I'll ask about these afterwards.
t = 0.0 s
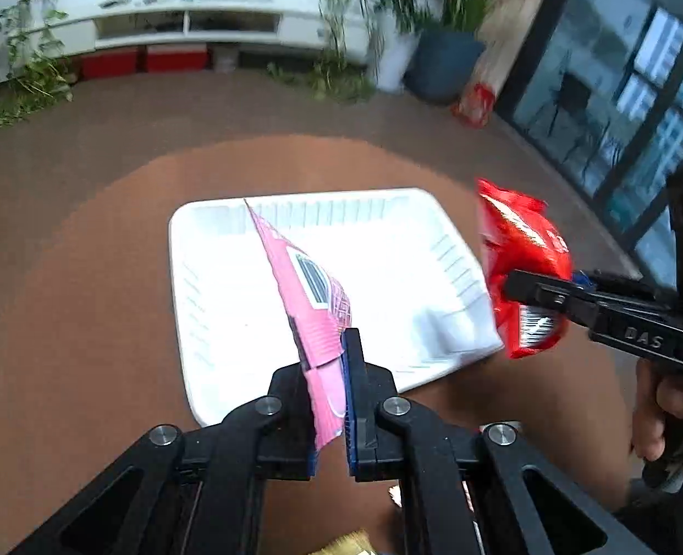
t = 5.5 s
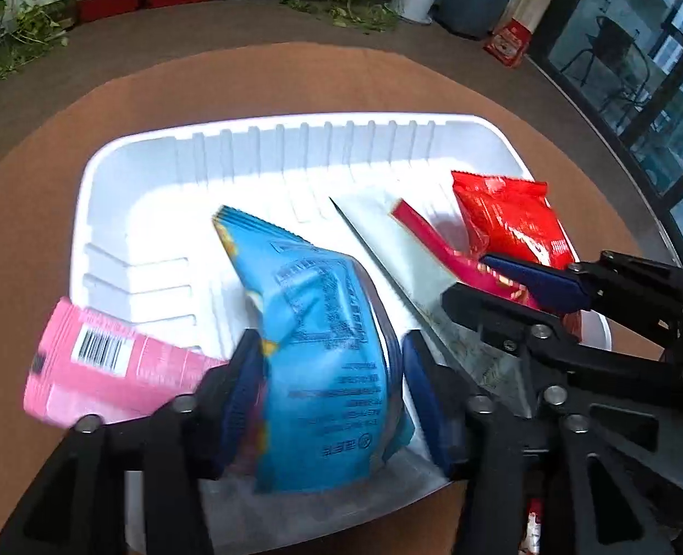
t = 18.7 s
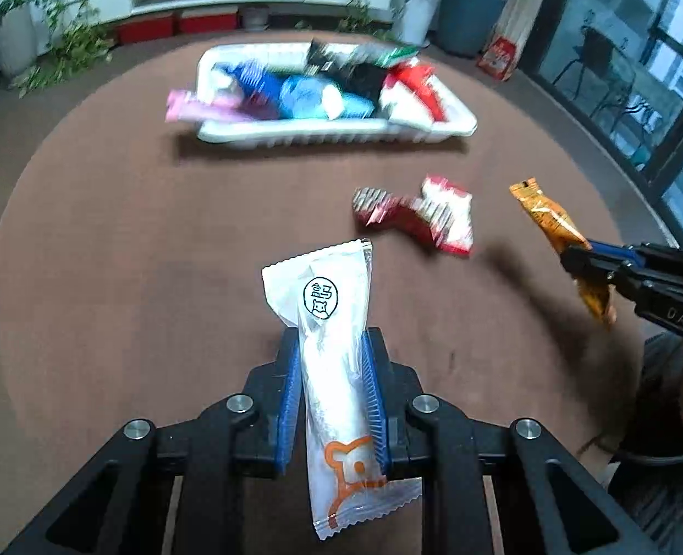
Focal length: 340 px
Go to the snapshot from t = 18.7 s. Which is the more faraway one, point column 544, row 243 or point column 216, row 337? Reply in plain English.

It's point column 544, row 243.

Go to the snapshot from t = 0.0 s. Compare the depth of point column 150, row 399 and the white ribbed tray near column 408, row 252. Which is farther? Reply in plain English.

The farther one is the white ribbed tray near column 408, row 252.

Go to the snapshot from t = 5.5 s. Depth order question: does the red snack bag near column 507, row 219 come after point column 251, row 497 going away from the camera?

Yes

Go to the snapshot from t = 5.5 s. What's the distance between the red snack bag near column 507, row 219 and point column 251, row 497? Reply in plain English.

Around 17.4 cm.

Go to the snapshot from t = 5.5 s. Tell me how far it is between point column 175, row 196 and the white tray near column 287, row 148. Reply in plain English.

I'd say 7.2 cm.

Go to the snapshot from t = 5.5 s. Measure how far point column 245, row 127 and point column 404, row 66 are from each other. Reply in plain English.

It comes to 22.5 cm.

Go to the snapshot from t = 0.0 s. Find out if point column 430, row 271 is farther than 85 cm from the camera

No

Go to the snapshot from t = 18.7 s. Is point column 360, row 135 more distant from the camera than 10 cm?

Yes

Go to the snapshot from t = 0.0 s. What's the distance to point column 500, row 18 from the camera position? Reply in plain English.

Roughly 189.1 cm.

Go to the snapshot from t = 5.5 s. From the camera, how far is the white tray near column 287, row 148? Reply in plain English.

Approximately 18.9 cm.

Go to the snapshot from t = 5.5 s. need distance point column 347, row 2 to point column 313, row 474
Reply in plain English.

The distance is about 211.5 cm.

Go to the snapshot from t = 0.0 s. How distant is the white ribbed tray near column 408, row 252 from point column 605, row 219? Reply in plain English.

Straight line: 269.6 cm.

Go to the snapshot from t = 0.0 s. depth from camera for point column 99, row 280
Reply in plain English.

Approximately 26.1 cm.

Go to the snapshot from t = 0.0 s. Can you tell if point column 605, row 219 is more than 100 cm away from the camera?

Yes

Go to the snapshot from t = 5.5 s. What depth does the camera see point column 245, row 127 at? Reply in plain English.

The camera is 17.2 cm from point column 245, row 127.

